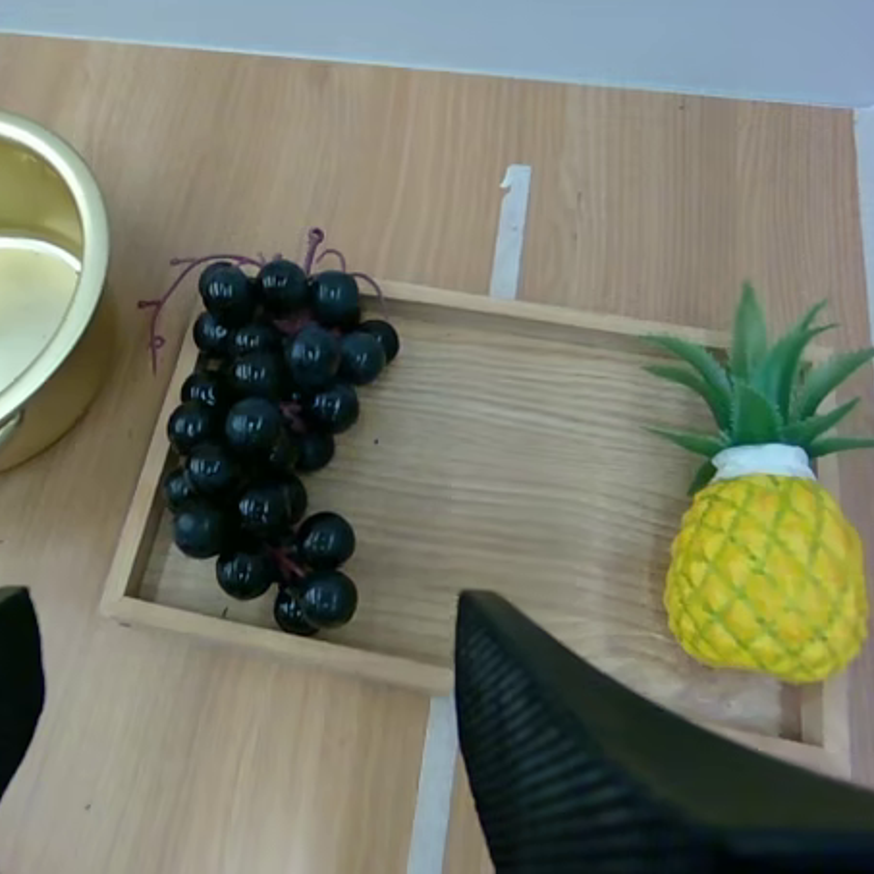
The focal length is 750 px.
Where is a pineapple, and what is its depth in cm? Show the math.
Location: (764, 585)
Edge pixels: (739, 667), (769, 344)
Apparent span = √((769 − 739)² + (667 − 344)²) = 324 px
Physical span ≈ 10.6 cm
Depth = focal length × physical span ÷ apparent span = 750 × 10.6 ÷ 324 = 24.5 cm
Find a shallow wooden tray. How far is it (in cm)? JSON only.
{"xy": [500, 467], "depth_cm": 30.4}
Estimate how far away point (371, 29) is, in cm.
38.6
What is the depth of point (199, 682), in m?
0.289
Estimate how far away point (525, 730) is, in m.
0.085
